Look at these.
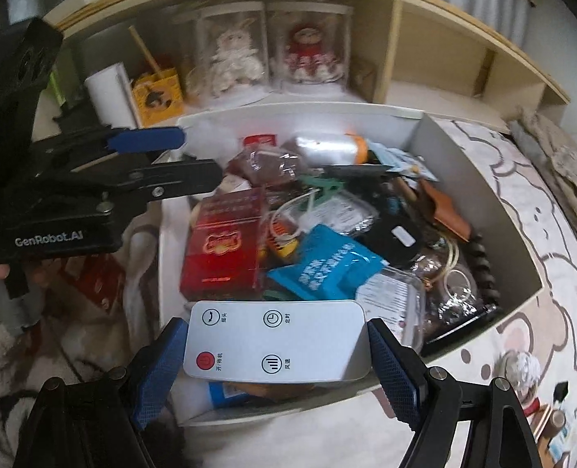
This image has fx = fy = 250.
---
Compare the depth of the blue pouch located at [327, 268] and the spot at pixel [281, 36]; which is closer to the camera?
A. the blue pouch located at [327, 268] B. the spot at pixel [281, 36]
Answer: A. the blue pouch located at [327, 268]
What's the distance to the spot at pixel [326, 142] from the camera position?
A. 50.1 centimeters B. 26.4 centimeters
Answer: B. 26.4 centimeters
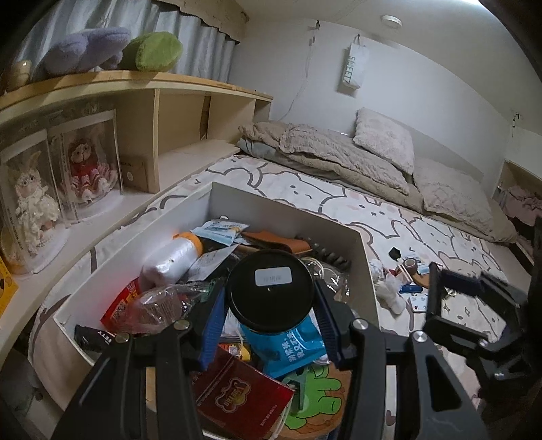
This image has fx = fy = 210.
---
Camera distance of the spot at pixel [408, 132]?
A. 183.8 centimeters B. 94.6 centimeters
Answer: B. 94.6 centimeters
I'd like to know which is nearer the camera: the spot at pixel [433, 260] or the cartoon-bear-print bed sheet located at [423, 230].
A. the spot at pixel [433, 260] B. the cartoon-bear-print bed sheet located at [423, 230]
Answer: A. the spot at pixel [433, 260]
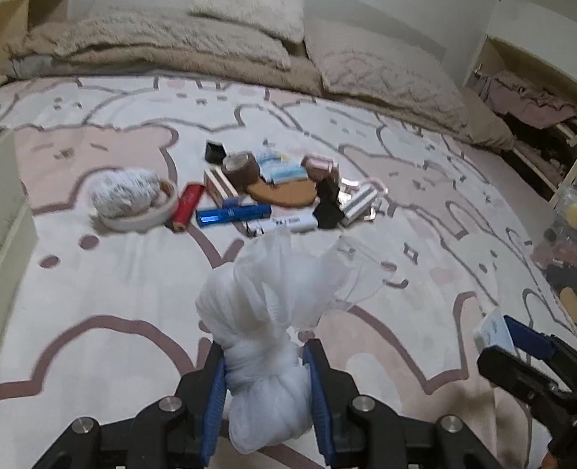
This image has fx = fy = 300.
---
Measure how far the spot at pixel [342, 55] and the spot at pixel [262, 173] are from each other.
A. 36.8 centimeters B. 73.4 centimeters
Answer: B. 73.4 centimeters
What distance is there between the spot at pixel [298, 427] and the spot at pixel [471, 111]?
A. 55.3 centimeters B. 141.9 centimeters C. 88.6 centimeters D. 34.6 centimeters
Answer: B. 141.9 centimeters
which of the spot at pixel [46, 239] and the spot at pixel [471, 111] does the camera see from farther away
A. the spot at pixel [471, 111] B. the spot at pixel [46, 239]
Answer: A. the spot at pixel [471, 111]
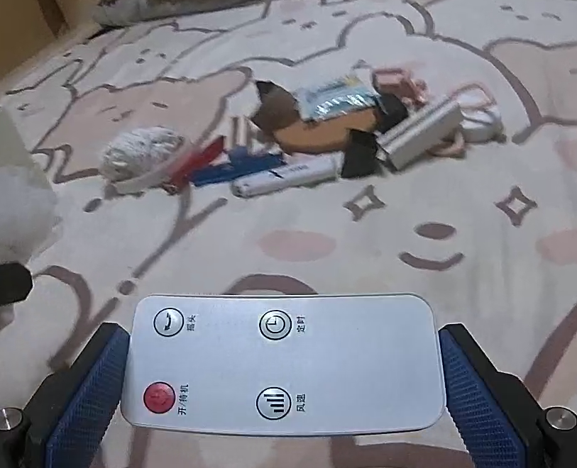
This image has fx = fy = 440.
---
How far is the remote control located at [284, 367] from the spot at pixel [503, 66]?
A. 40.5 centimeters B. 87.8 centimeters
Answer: A. 40.5 centimeters
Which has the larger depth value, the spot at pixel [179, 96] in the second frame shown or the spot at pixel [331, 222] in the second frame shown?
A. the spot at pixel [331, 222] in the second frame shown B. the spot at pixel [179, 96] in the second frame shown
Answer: B. the spot at pixel [179, 96] in the second frame shown
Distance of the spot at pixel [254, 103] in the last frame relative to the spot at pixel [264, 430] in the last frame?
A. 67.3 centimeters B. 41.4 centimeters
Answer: B. 41.4 centimeters
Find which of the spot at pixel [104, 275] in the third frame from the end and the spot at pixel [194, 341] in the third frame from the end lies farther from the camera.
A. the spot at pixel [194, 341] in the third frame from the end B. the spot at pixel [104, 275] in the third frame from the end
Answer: B. the spot at pixel [104, 275] in the third frame from the end
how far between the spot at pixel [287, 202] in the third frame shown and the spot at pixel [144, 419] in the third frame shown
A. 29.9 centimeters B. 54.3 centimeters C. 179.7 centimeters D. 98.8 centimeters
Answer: A. 29.9 centimeters
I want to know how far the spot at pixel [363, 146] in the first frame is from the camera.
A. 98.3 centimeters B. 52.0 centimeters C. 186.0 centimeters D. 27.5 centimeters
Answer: D. 27.5 centimeters
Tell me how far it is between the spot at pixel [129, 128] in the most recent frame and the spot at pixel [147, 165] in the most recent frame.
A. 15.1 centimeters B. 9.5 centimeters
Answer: A. 15.1 centimeters
